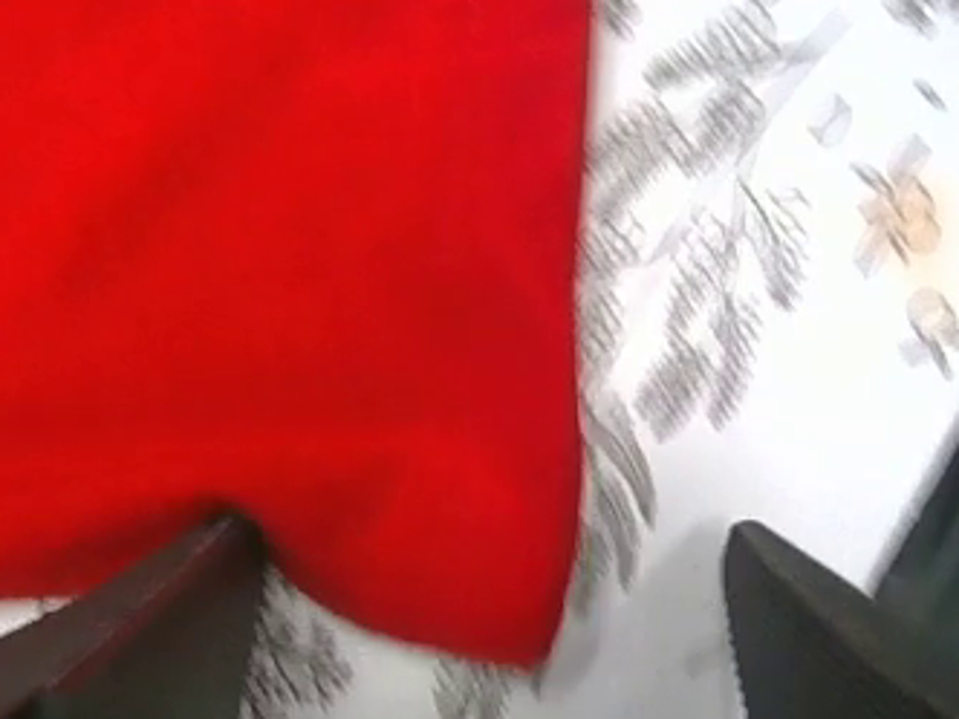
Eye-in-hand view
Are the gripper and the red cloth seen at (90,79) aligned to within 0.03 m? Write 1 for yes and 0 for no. 0
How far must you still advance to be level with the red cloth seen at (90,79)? 4.9 cm ahead.
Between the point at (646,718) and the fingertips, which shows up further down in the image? The point at (646,718) is further down in the image.
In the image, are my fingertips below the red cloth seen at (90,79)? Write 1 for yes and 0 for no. 1.
